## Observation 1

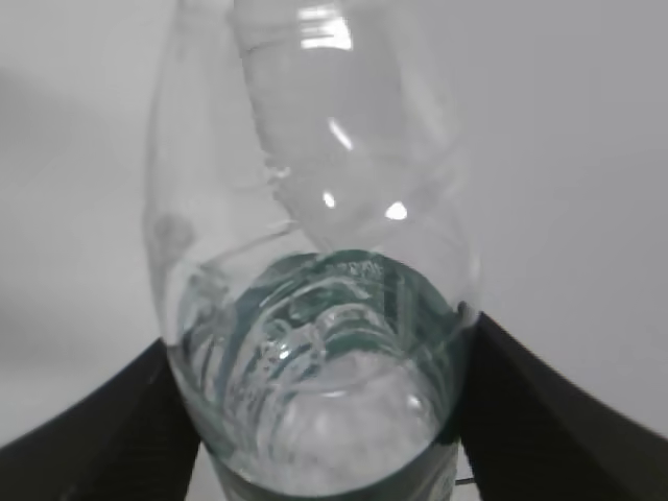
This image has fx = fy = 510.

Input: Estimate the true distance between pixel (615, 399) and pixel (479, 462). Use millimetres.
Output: 251 mm
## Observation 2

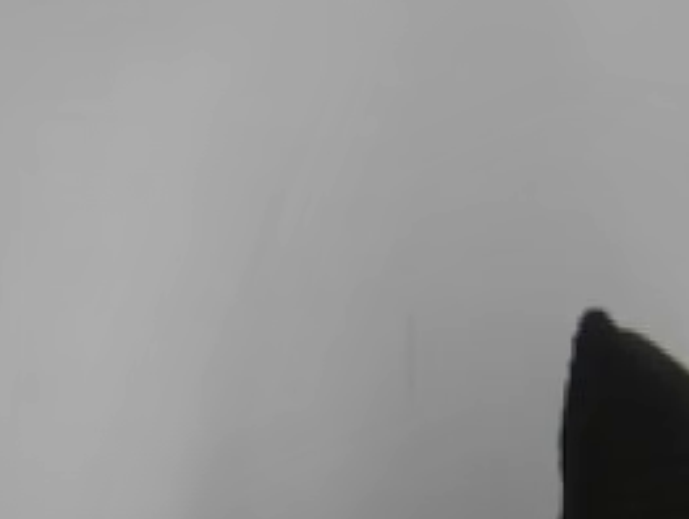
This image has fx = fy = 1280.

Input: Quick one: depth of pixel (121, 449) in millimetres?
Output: 353 mm
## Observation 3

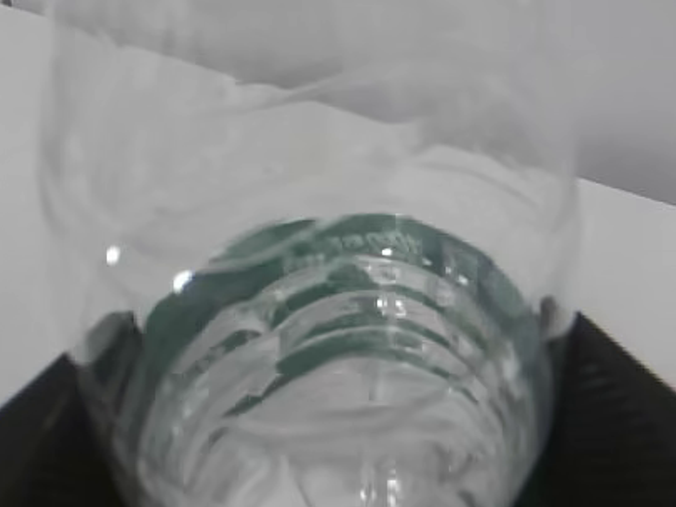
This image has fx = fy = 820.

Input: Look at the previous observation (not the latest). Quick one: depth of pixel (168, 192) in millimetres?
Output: 393 mm
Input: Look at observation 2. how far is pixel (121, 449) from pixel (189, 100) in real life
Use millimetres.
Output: 118 mm
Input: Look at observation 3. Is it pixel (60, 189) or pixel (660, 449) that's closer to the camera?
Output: pixel (660, 449)
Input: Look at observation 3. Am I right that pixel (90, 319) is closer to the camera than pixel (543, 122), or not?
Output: yes
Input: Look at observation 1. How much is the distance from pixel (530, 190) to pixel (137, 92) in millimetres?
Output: 271 mm
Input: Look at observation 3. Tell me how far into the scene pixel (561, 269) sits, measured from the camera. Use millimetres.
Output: 285 mm
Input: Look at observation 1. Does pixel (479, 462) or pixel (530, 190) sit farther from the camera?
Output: pixel (530, 190)
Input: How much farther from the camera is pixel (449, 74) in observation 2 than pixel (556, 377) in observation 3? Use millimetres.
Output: 315 mm
